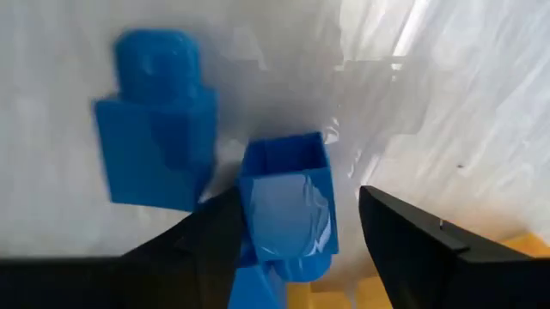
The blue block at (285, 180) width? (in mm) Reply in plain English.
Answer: Width-wise, the blue block at (285, 180) comes in at 30 millimeters.
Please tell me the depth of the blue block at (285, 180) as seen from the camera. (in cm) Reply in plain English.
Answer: The blue block at (285, 180) sits 9.1 centimeters from the camera.
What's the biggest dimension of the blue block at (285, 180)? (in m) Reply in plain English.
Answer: The longest measurement of the blue block at (285, 180) is around 0.048 meters.
